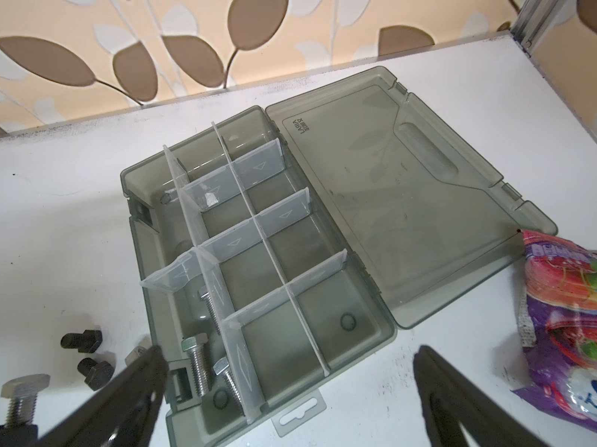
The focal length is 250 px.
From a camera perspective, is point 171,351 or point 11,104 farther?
point 11,104

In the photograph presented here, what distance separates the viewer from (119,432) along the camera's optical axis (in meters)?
0.075

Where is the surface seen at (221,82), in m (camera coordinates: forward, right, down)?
(0.442, -0.140, -0.239)

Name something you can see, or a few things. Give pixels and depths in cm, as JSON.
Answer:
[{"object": "containers", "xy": [186, 321], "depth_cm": 27.3}, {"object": "candy bag", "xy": [582, 329], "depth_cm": 21.1}]

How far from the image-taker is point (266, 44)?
39.9 cm

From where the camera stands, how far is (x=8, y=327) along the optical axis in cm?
29.4

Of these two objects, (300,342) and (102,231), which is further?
(102,231)

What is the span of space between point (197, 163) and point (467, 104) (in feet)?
1.273

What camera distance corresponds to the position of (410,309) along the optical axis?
0.253 meters

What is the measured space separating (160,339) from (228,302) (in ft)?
0.225

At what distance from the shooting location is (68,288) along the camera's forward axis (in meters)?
0.306

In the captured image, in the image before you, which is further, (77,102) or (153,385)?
(77,102)

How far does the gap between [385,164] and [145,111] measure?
0.406m

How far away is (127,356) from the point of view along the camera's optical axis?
9.64 inches

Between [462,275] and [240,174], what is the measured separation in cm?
26.5

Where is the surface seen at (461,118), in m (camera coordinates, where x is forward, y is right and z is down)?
(0.347, 0.222, -0.135)

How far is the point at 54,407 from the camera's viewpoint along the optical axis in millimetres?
256

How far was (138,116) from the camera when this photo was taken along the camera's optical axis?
41.9 centimetres
